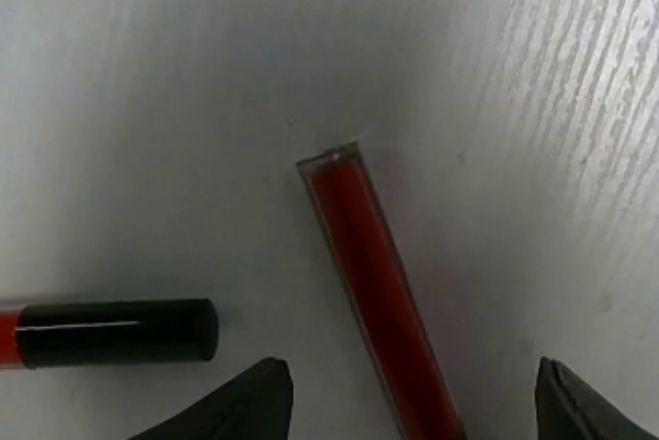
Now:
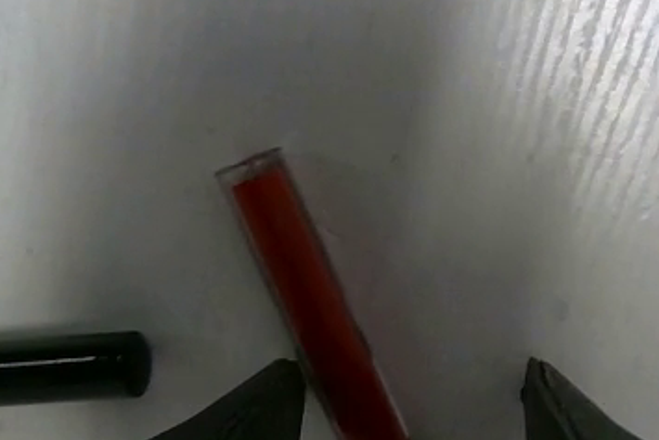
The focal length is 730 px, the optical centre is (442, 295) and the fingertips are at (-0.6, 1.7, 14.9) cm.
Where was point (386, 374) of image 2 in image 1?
[439, 355]
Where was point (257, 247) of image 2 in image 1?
[329, 231]
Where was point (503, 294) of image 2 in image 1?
[552, 285]
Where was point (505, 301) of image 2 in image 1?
[552, 292]
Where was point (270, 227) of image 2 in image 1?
[344, 213]
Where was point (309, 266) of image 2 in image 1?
[376, 250]
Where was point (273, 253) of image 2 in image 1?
[345, 237]
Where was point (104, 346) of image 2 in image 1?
[179, 311]
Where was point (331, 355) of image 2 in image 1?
[390, 334]
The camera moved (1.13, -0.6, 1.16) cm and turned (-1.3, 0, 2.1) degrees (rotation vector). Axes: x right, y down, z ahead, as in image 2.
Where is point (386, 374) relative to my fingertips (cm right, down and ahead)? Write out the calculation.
In image 1: (439, 355)
Lens distortion: small
Corrected for the turn = (439, 355) rotated by (1.3, 0, -2.1) degrees = (441, 338)
Parallax in x = 441 - 386 = 55 px
Pixels from centre = 441 - 442 = -1 px
Depth = (focal length × move right - pixels from centre × move ahead) / parallax = (730 × 1.13 - (-1) × 1.16) / 55 = (824.9 - (-1.16)) / 55 = 826.06 / 55 = 15.0 cm
Right of the camera = (x - centre x) × depth / focal length = (386 - 442) × 15.0 / 730 = -1.2 cm
Down from the camera = (y - centre y) × depth / focal length = (374 - 295) × 15.0 / 730 = 1.6 cm
Offset = (right, down, depth) - fingertips = (-1.2, 1.6, 15.0) - (-0.6, 1.7, 14.9) = (-0.6, -0.1, 0.1) cm
If I closed now, would that point be between the fingertips? yes
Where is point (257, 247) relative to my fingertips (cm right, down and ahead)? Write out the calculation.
In image 1: (329, 231)
Lens distortion: small
Corrected for the turn = (329, 231) rotated by (1.3, 0, -2.1) degrees = (326, 218)
Parallax in x = 326 - 257 = 69 px
Pixels from centre = 326 - 442 = -116 px
Depth = (focal length × move right - pixels from centre × move ahead) / parallax = (730 × 1.13 - (-116) × 1.16) / 69 = (824.9 - (-134.56)) / 69 = 959.46 / 69 = 13.9 cm
Right of the camera = (x - centre x) × depth / focal length = (257 - 442) × 13.9 / 730 = -3.5 cm
Down from the camera = (y - centre y) × depth / focal length = (247 - 295) × 13.9 / 730 = -0.9 cm
Offset = (right, down, depth) - fingertips = (-3.5, -0.9, 13.9) - (-0.6, 1.7, 14.9) = (-2.9, -2.6, -1.0) cm
If I closed now, would that point be between the fingertips? no
